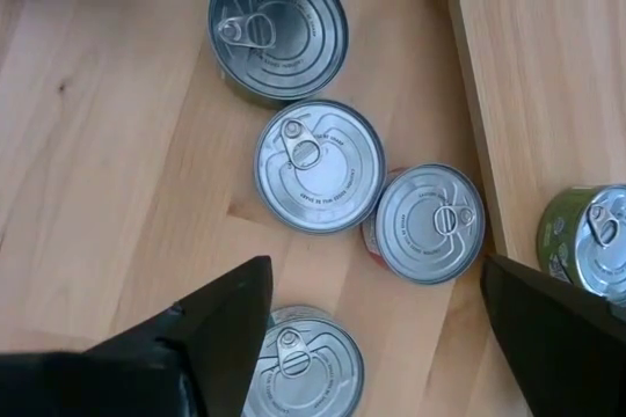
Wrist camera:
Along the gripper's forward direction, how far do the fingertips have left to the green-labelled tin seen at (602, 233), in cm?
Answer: 14.7 cm
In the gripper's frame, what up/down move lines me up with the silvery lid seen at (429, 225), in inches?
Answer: down: 2.0 in
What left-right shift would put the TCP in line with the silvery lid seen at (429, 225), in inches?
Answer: right: 2.2 in
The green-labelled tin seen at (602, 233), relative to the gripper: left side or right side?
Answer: right
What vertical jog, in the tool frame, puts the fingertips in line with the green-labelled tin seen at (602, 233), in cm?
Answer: down: 5.5 cm
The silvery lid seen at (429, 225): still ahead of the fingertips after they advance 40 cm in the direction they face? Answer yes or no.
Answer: no
